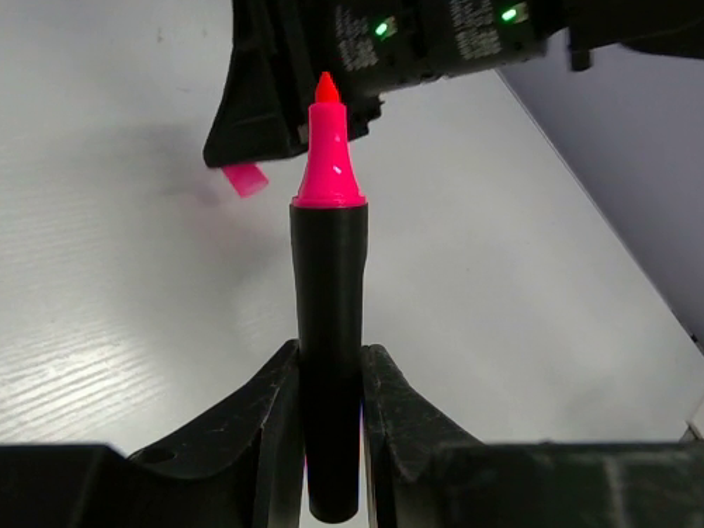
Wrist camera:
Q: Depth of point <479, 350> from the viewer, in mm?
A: 439 mm
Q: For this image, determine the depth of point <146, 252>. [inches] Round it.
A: 13 in
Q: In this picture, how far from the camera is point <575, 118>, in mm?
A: 733 mm
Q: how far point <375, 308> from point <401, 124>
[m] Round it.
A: 0.23 m
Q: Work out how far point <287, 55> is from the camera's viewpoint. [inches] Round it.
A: 11 in
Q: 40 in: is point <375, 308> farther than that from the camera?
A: no
